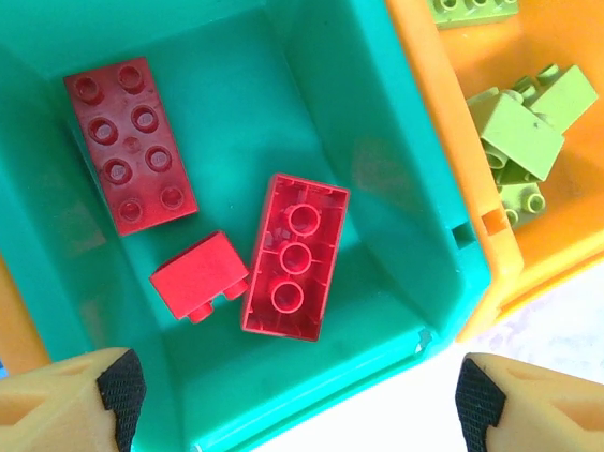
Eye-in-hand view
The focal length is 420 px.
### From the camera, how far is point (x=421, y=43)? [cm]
roughly 12.0cm

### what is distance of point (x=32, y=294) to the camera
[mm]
roughly 103mm

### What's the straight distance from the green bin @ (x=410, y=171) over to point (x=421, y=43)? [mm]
roughly 37mm

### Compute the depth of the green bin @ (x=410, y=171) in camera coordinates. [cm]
roughly 12.8cm

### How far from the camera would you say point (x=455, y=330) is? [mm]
roughly 156mm

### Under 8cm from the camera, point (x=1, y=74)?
nope

